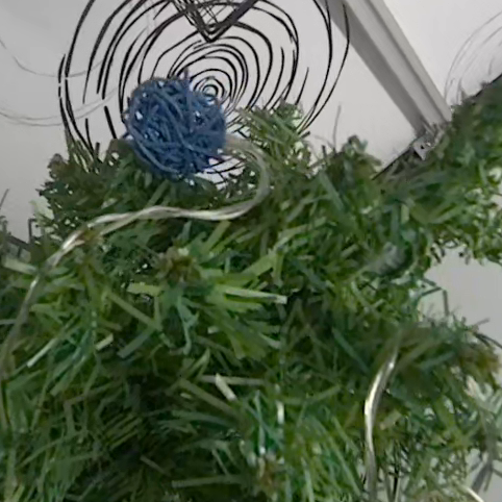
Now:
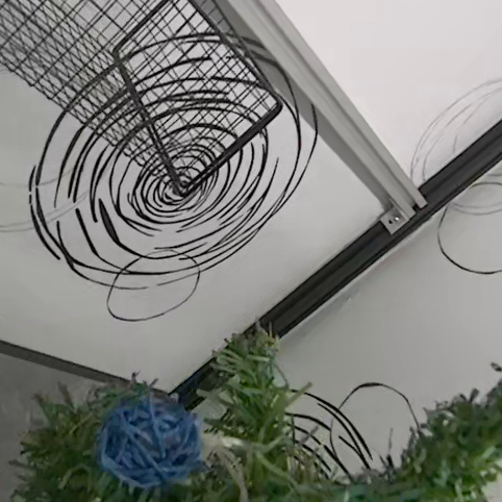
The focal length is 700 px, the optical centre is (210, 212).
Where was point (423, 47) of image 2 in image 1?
out of view
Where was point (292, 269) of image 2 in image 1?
hidden
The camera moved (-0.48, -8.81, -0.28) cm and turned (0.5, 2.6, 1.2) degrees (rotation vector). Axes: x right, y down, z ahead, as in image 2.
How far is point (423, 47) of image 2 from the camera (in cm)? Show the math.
Same point in image 1: out of view, so can't triangulate
Estimated depth ≈ 74.0 cm
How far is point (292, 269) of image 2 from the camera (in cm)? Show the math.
Same point in image 1: hidden, so can't triangulate
Estimated depth ≈ 93.5 cm
